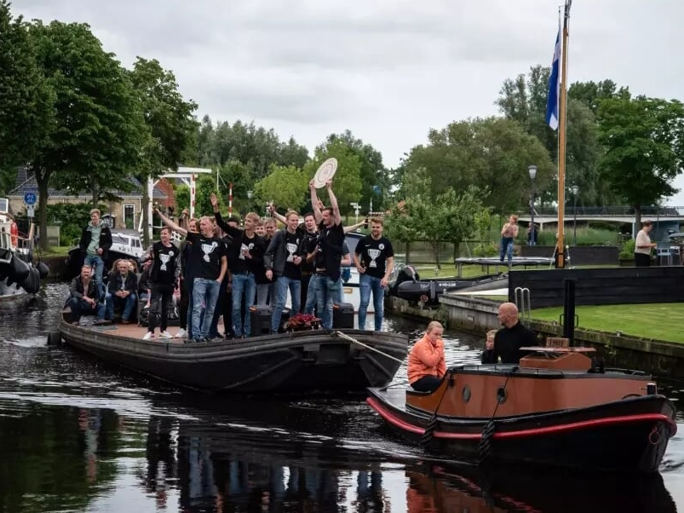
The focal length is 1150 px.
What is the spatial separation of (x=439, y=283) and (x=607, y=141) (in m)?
48.9

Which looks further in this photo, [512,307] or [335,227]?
[335,227]

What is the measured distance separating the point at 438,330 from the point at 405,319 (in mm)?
19554

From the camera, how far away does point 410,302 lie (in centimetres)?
3315

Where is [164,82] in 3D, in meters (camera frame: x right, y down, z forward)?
(-11.78, -11.58, 76.94)

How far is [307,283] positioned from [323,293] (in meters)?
0.78

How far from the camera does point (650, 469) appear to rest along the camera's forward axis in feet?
39.7

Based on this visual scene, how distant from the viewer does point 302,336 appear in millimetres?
16394

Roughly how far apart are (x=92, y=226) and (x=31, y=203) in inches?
1145

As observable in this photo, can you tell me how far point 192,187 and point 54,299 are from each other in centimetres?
1705

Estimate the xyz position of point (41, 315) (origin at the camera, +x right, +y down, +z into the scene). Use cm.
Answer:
(-825, 162, 3184)

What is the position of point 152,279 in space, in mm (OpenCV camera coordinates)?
(-3098, 370, 18973)

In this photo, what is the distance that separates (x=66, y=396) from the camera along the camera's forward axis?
56.9ft

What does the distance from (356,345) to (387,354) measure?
0.68m

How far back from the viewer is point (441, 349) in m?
14.2

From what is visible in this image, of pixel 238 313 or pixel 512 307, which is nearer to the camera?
pixel 512 307

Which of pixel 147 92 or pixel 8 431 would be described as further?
pixel 147 92

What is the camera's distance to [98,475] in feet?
39.2

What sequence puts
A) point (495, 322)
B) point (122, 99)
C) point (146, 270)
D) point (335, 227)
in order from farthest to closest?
1. point (122, 99)
2. point (495, 322)
3. point (146, 270)
4. point (335, 227)

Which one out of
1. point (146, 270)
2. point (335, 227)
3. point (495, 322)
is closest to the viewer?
point (335, 227)

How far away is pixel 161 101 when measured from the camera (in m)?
75.9

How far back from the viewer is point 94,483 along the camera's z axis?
11.5 metres

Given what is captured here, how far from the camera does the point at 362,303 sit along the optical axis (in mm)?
17763
